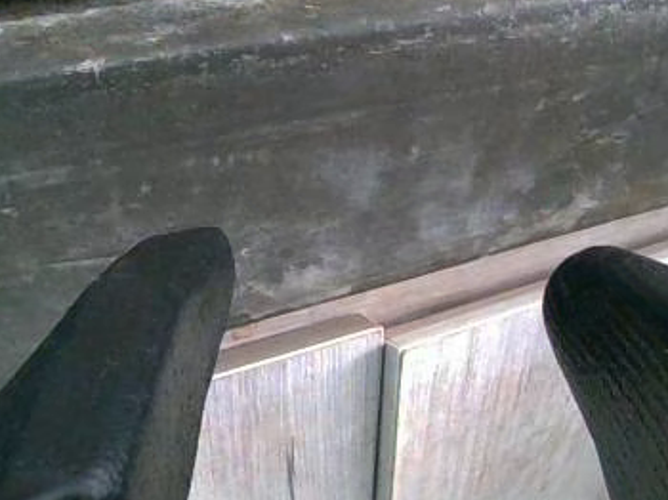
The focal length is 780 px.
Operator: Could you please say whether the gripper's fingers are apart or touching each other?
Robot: They are apart.
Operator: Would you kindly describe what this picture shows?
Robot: Two dark gripper fingers are in front of a pair of pale, wood-grained cabinet doors beneath a mottled grey surface.
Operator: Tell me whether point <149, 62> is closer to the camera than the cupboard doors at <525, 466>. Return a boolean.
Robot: True
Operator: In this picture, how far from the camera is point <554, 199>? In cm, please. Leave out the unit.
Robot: 21.5
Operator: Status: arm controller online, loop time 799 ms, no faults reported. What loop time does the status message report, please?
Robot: 799 ms
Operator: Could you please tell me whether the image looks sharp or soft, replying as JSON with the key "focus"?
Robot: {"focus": "soft"}
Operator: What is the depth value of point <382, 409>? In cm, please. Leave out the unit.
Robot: 24.2
